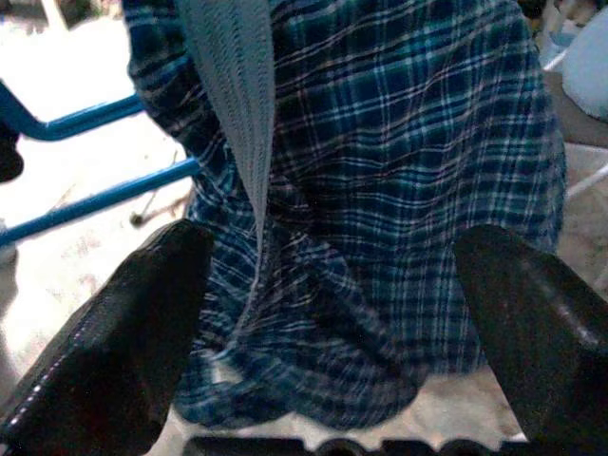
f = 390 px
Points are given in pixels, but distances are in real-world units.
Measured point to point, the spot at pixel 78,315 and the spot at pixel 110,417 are 1.7 centimeters apart.
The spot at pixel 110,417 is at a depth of 6.0 centimeters.
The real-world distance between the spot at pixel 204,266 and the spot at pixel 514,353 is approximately 7.0 centimeters.
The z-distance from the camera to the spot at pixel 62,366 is 5.5 centimeters.
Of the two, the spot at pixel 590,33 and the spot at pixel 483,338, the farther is the spot at pixel 590,33.
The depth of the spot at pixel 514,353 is 7.7 centimeters.
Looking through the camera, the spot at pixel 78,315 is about 6.3 centimeters away.
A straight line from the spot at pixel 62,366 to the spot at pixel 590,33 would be 112.0 centimeters long.
